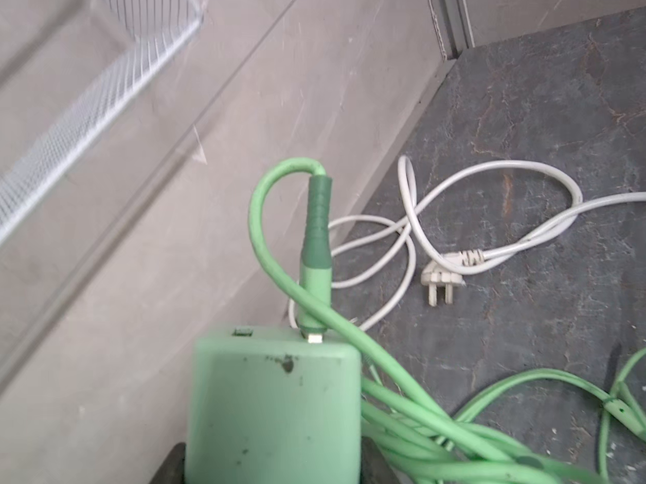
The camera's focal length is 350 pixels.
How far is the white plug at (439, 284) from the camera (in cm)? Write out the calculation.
Physical size: about 3.6 cm
Opposite edges: (429, 305), (447, 270)
Apparent size = sqrt((447 - 429)^2 + (305 - 270)^2) = 39 px
Distance = focal length * physical size / apparent size = 350 * 3.6 / 39 = 32.3 cm
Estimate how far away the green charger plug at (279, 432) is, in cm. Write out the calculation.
Physical size: about 3.9 cm
Opposite edges: (189, 430), (360, 434)
Apparent size = sqrt((360 - 189)^2 + (434 - 430)^2) = 171 px
Distance = focal length * physical size / apparent size = 350 * 3.9 / 171 = 8.0 cm
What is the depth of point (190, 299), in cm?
37.7
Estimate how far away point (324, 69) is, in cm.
43.1
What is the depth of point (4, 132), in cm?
25.8
